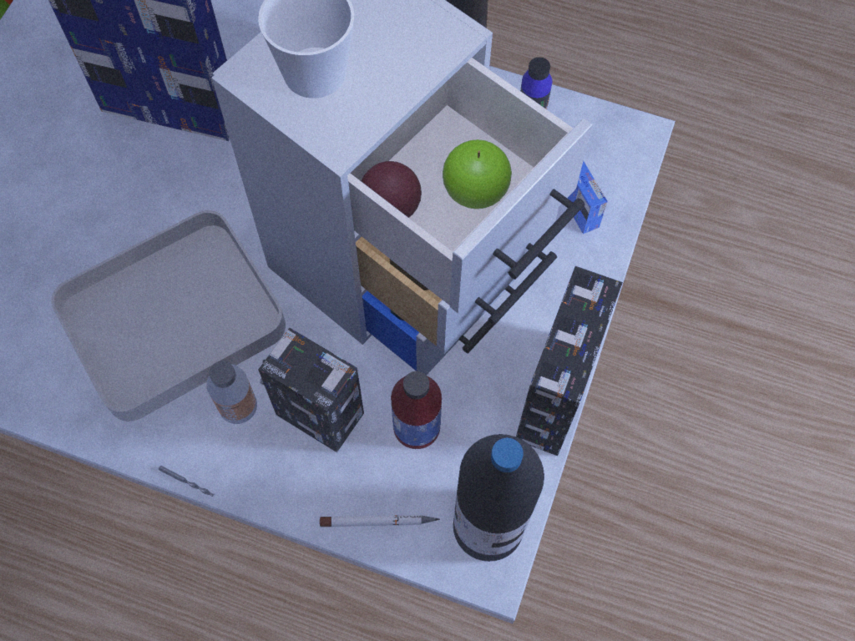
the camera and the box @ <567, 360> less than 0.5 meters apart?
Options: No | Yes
No
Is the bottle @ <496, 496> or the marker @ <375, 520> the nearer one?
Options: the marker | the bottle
the bottle
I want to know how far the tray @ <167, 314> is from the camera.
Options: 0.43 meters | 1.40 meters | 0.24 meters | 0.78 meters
1.40 meters
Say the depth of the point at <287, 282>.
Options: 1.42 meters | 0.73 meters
1.42 meters
